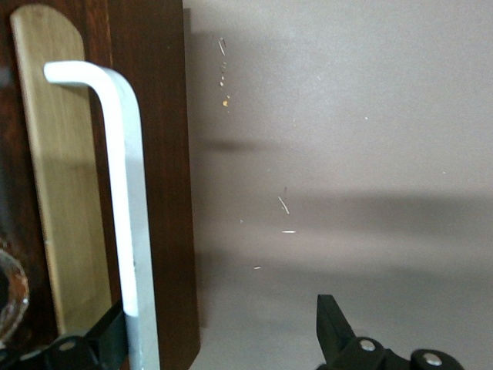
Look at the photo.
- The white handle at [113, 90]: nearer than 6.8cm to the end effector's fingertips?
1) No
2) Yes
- 1
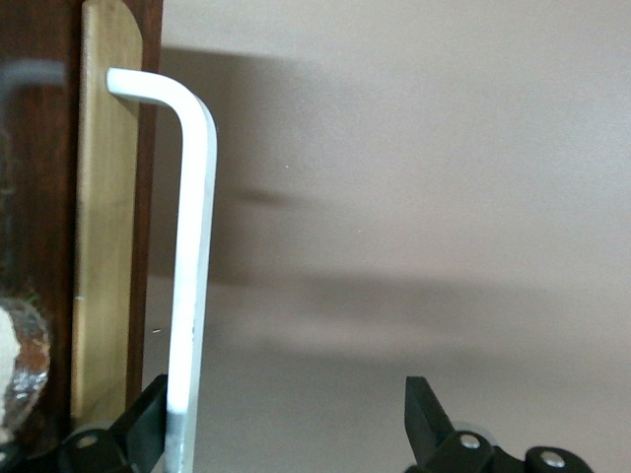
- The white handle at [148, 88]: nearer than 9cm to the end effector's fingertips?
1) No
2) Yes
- 1
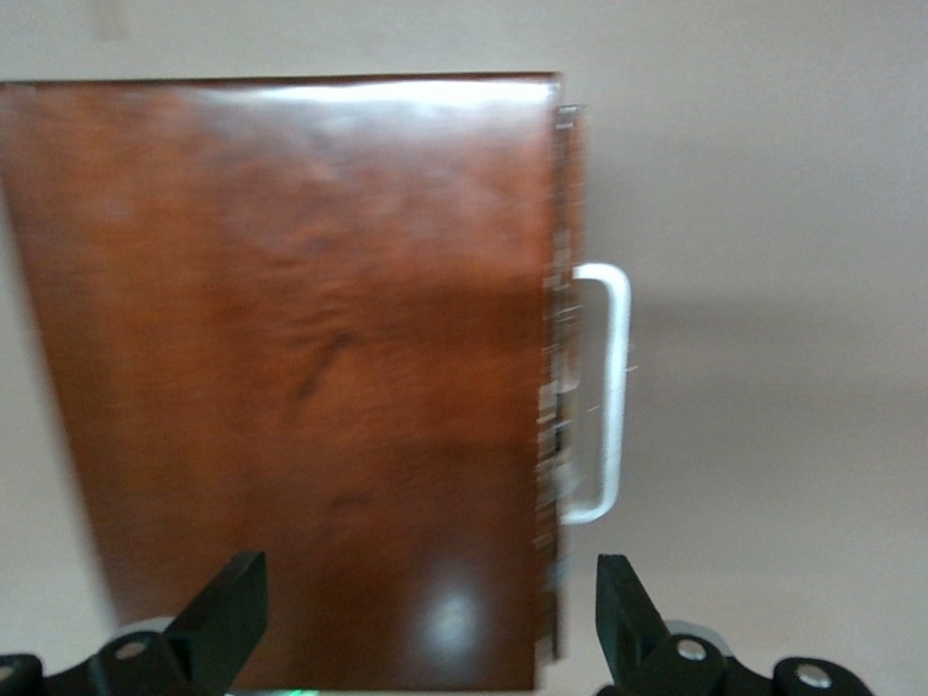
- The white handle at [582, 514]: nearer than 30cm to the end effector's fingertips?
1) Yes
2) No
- 2
